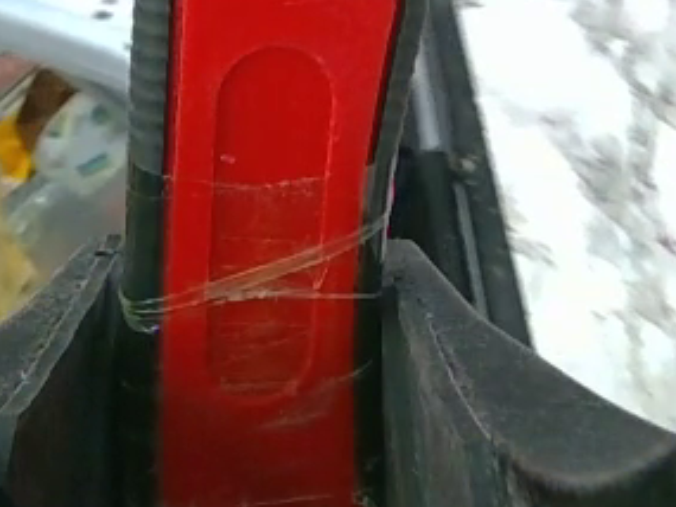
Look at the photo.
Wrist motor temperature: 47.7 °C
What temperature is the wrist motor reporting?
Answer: 47.7 °C
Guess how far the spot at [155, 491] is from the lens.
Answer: 11 cm
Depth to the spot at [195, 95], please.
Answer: 10 cm
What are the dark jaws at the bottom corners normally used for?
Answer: Gripping and holding objects.
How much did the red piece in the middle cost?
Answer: The photo can't show that.
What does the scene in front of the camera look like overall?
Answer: A red piece with dark, ribbed edges fills the middle of the view, with clear tape or film wrapped around it and dark gripper jaws on either side. Behind it are blurry colourful items on the left and a mottled white and grey surface on the right.
